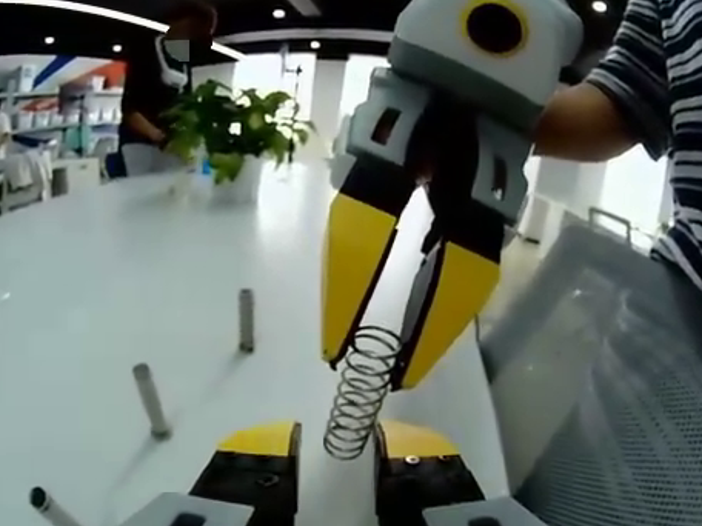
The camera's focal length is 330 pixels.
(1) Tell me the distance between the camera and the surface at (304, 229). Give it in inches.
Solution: 25.0 inches.
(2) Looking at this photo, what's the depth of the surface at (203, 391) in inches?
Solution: 8.5 inches.
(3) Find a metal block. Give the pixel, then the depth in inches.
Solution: No metal block in view.
